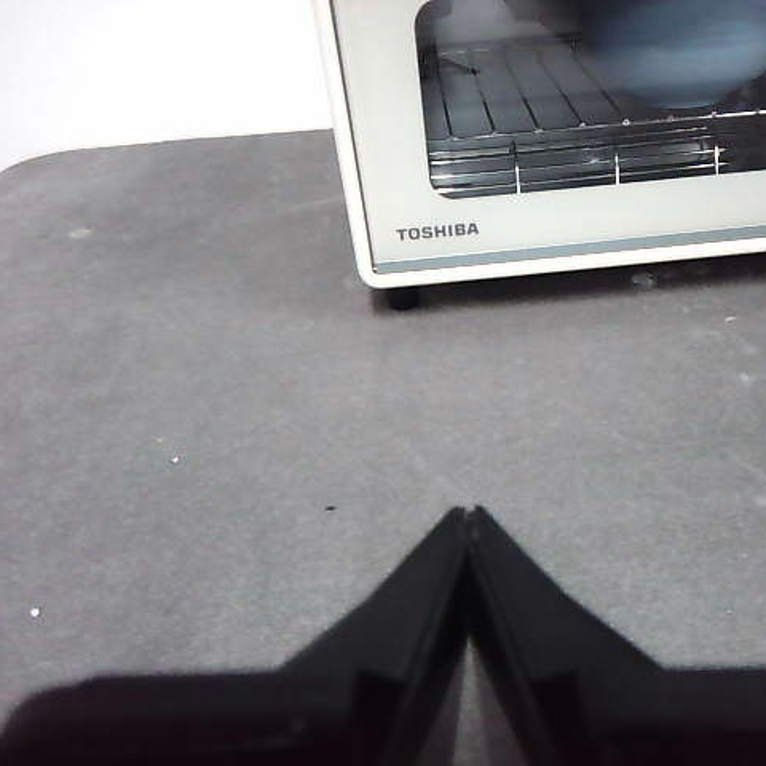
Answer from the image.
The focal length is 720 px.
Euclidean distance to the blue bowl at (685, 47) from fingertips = 28.9 cm
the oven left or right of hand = Right
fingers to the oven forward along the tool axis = 26.4 cm
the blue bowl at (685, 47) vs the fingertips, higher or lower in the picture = Higher
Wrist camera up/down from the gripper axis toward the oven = Up
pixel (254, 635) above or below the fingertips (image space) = Below
